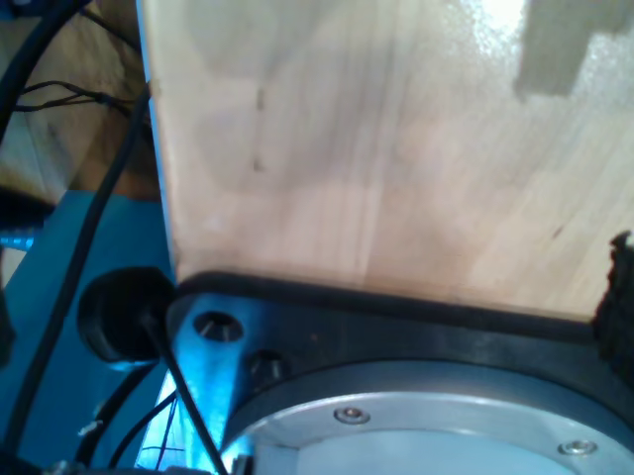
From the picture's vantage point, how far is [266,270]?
0.428 ft

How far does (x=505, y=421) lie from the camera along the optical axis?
13.8cm

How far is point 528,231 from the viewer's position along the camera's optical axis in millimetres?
114

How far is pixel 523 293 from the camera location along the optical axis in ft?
0.412

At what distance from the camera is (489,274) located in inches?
4.85

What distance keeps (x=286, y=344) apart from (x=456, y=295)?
1.58 inches

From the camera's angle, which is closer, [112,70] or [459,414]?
[459,414]

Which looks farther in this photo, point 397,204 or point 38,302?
point 38,302

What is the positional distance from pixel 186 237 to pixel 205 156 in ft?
0.074

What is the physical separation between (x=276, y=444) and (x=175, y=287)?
1.99 inches

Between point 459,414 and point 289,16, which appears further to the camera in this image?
point 459,414

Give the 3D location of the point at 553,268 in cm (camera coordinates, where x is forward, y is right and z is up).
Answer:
(12.0, 4.7, -0.5)

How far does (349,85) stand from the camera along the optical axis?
9.7 centimetres

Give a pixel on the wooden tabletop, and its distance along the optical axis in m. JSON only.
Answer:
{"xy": [396, 159], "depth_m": 0.106}

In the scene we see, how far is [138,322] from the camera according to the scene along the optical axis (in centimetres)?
14.5

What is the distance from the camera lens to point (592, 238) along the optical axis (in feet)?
0.371

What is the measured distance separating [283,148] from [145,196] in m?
1.061

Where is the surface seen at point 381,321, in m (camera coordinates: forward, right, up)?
(0.130, 0.014, -0.017)
